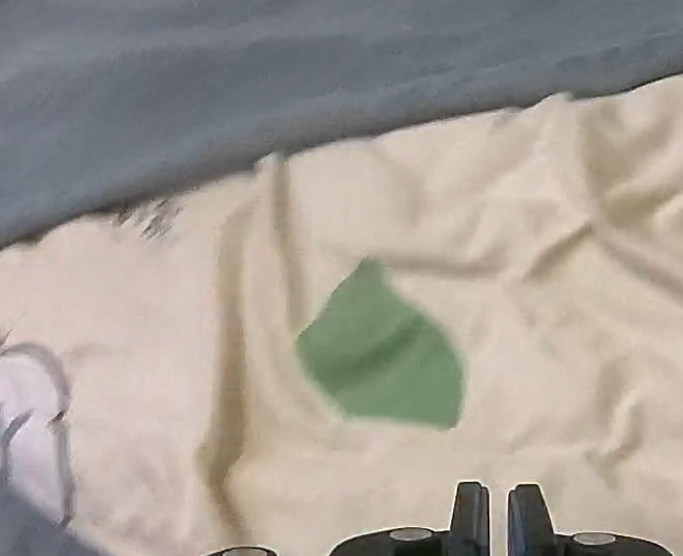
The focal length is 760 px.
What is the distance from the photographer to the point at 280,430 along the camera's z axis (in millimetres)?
281

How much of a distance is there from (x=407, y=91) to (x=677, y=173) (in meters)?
0.130

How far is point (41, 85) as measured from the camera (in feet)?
1.523

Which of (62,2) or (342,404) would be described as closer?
(342,404)

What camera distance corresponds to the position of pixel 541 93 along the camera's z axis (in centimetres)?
31.6

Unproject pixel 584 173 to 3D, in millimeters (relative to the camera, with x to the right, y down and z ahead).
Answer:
(93, -41, 283)

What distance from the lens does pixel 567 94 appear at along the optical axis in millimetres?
310

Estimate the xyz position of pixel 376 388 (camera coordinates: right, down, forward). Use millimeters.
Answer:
(12, 40, 276)

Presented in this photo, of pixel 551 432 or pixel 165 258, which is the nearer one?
pixel 551 432

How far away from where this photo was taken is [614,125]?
29.5 centimetres

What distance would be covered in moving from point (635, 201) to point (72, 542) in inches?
10.22

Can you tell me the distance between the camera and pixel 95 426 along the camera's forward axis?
0.316 metres

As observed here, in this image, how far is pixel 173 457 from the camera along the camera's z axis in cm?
28.7

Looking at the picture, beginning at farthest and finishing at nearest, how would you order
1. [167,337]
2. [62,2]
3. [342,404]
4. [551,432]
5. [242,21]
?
[62,2] → [242,21] → [167,337] → [342,404] → [551,432]

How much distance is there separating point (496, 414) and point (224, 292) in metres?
0.129

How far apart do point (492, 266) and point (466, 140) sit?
66 millimetres

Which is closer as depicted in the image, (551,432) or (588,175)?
(551,432)

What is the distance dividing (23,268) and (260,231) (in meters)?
0.153

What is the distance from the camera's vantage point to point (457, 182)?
1.015ft

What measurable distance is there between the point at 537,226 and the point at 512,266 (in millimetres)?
19

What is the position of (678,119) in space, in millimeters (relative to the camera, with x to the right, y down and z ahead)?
(135, -67, 286)

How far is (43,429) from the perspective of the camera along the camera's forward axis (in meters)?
0.328

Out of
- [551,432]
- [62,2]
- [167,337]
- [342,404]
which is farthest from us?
[62,2]
